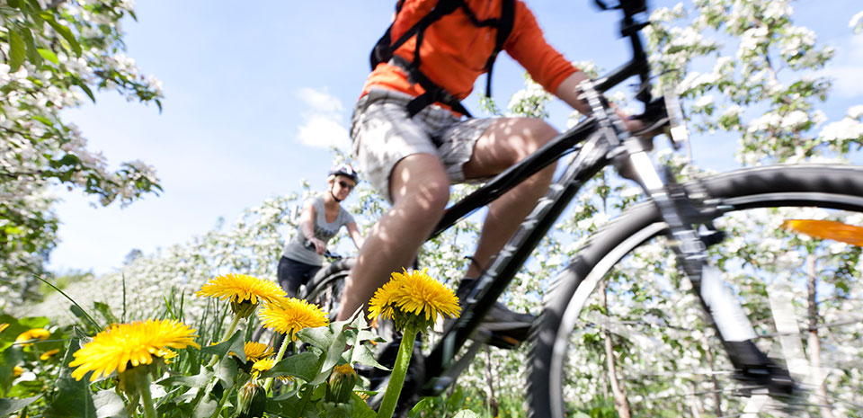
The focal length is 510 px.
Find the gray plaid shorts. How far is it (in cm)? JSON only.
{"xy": [408, 136], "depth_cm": 131.1}
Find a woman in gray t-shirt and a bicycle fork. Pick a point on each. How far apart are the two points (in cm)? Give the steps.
Woman in gray t-shirt: pixel (318, 230), depth ≈ 334.7 cm
Bicycle fork: pixel (705, 272), depth ≈ 84.0 cm
Difference across the image ≈ 119.1 cm
Depth difference = 334.7 - 84.0 = 250.7 cm
Straight-line distance = sqrt(difference across the image^2 + depth difference^2) = sqrt(119.1^2 + 250.7^2) = 277.6 cm
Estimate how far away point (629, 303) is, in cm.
119.1
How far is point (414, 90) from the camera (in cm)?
147.1
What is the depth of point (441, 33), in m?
1.47
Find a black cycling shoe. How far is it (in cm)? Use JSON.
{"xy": [499, 322], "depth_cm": 111.6}
